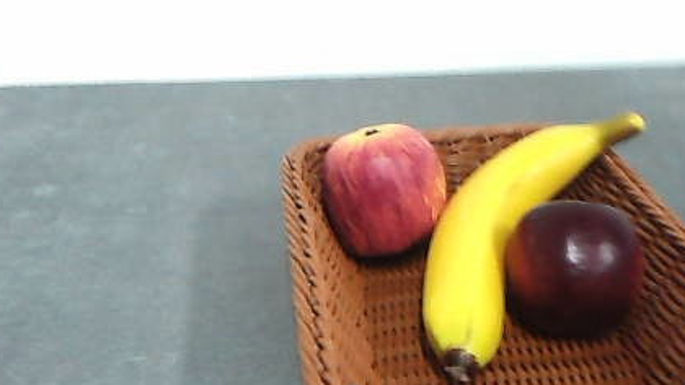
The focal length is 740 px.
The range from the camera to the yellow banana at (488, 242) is 38 cm.
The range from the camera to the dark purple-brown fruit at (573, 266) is 34 cm.
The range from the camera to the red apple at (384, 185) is 40 cm.
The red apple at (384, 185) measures 7 cm across.
